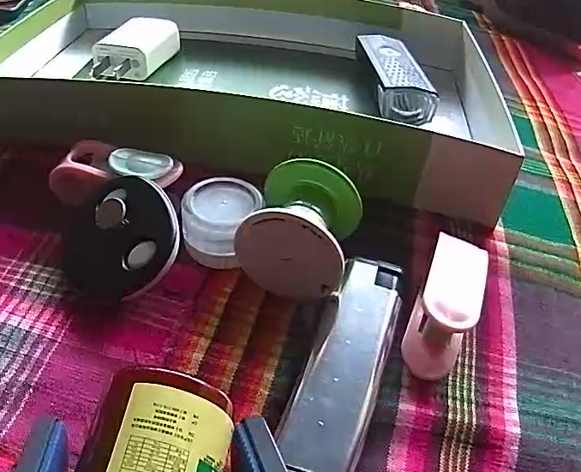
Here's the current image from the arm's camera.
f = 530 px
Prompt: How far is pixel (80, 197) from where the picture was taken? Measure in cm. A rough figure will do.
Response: 18 cm.

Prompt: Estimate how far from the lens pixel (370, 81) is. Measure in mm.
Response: 260 mm.

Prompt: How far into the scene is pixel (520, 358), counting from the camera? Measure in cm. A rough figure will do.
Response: 16 cm.

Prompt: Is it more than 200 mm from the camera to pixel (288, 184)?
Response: No.

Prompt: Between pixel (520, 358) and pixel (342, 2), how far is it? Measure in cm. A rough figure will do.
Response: 22 cm.

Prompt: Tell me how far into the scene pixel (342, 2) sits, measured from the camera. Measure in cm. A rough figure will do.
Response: 29 cm.

